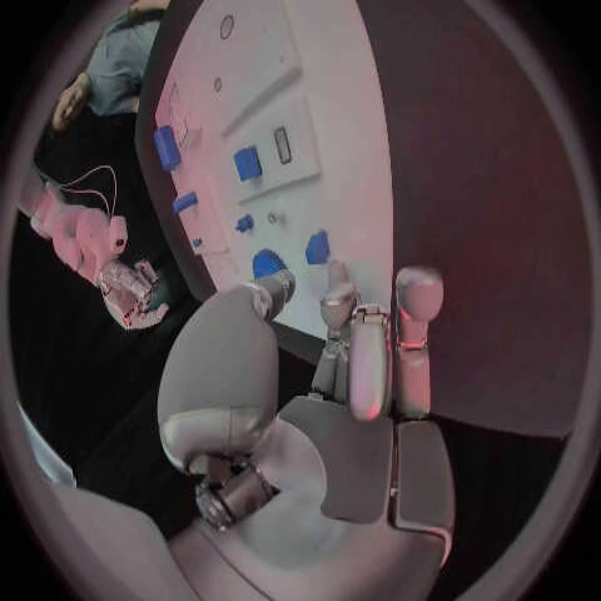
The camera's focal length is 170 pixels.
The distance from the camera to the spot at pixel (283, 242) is 18.0 centimeters.
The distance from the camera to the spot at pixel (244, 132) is 12.7 centimeters.
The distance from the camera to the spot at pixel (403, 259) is 11.7 centimeters.
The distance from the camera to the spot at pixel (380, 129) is 7.9 centimeters.
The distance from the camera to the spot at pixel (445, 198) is 7.8 centimeters.
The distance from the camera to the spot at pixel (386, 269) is 12.9 centimeters.
